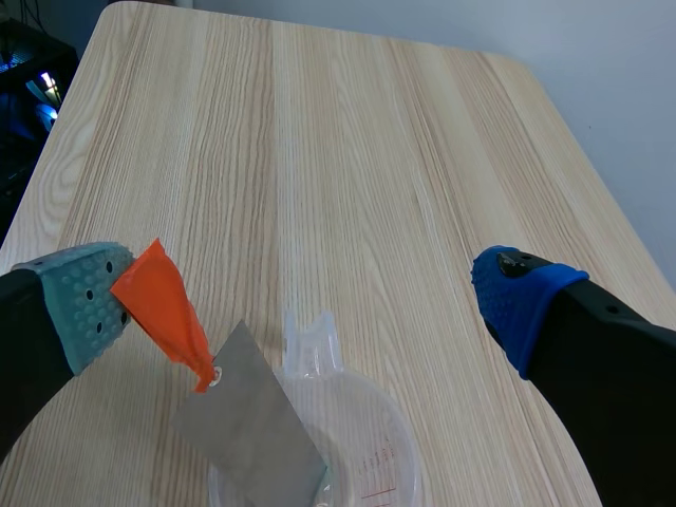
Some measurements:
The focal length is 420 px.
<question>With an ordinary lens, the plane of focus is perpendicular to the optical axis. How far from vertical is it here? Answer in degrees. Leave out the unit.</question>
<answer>54</answer>
